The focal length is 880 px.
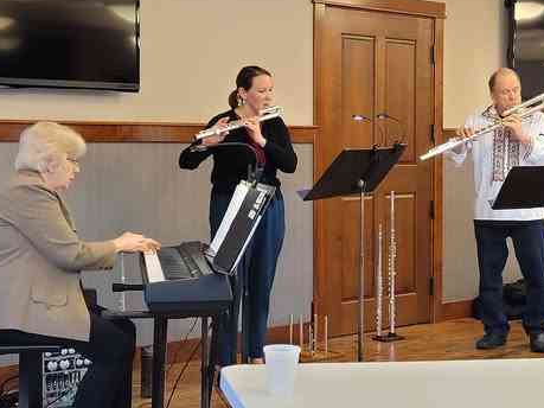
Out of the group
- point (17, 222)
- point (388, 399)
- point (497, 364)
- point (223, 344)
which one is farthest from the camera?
point (223, 344)

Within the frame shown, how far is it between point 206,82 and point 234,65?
187mm

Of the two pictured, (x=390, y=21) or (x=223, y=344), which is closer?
(x=223, y=344)

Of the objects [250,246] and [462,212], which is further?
[462,212]

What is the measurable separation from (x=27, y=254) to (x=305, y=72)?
2.38 m

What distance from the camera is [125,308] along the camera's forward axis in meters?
3.73

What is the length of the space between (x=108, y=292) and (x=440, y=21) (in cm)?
263

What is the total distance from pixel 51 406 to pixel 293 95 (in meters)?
2.16

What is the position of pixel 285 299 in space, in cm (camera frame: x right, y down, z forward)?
(7, 52, 474)

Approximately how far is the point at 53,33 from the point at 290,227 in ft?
5.36

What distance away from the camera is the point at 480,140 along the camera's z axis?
4.37 m

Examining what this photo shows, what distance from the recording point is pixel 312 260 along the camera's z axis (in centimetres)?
487

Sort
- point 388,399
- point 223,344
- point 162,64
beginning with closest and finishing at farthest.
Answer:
point 388,399 → point 223,344 → point 162,64

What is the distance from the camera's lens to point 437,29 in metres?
5.31

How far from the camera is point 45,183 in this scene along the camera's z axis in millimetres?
2851

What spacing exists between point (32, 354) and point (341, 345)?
2.31m

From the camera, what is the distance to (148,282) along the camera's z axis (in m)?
2.48

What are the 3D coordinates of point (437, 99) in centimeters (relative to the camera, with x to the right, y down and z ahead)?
(101, -64, 534)

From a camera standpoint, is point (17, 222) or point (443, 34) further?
point (443, 34)

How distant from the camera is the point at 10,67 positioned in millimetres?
3795

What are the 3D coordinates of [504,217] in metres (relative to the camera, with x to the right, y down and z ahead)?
(1.15, 0.07, 4.30)

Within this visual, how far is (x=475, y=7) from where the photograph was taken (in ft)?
18.0

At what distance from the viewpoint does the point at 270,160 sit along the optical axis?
12.1 ft
